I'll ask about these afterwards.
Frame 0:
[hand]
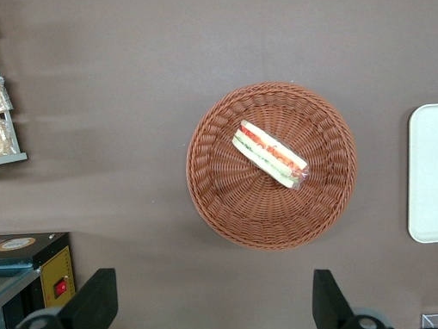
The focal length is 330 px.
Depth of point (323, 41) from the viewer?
0.582 m
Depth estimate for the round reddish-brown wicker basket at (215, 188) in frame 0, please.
0.620 m
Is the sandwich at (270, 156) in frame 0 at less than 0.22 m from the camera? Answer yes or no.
no
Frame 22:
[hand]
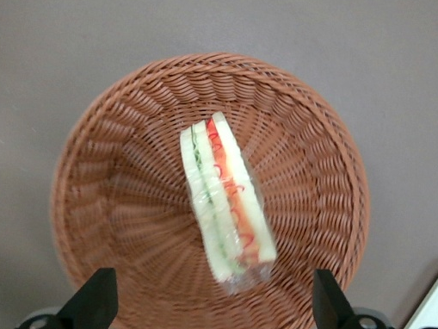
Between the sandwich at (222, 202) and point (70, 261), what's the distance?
0.165 m
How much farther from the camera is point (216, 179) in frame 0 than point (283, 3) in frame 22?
0.285 m
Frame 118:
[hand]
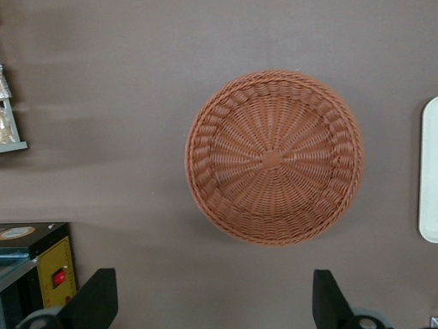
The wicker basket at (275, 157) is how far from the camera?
0.584 m
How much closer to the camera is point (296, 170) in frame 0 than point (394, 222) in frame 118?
0.098 m
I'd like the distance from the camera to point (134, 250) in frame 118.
0.658 m
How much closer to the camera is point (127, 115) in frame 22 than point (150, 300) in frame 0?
0.359 m
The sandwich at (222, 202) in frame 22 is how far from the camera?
0.256 m
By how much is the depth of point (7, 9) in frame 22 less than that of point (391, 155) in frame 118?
0.225 m
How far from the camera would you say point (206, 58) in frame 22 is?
0.289 m
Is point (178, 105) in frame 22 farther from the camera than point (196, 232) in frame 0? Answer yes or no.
no
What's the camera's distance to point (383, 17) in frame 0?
0.569 m
